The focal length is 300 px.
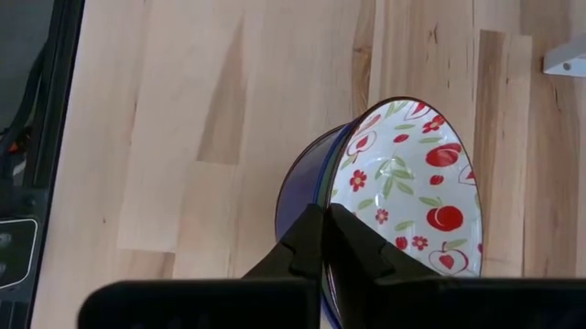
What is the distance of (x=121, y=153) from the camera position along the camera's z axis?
0.726ft

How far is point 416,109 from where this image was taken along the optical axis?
0.429ft

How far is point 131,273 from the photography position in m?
0.214

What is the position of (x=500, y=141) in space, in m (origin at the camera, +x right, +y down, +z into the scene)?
(0.163, -0.019, 0.236)

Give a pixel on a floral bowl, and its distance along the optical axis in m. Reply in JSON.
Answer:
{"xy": [408, 197], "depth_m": 0.144}

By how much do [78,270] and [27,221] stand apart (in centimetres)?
4.8

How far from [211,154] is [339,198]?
0.410 feet

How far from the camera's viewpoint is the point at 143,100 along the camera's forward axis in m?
0.226

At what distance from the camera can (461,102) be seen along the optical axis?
237 millimetres

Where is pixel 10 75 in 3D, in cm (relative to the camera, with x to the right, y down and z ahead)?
(-21.7, -6.8, 22.2)

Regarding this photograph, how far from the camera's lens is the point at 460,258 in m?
0.136

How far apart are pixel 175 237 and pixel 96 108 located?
0.115 meters

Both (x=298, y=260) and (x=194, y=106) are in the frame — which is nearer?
(x=298, y=260)

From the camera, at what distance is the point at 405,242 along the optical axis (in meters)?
0.141

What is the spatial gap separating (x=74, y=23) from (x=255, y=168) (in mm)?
183

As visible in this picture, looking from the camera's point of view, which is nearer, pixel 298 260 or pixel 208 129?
pixel 298 260

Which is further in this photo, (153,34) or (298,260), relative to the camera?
(153,34)

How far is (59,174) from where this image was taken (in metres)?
0.218

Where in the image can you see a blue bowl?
(302, 197)
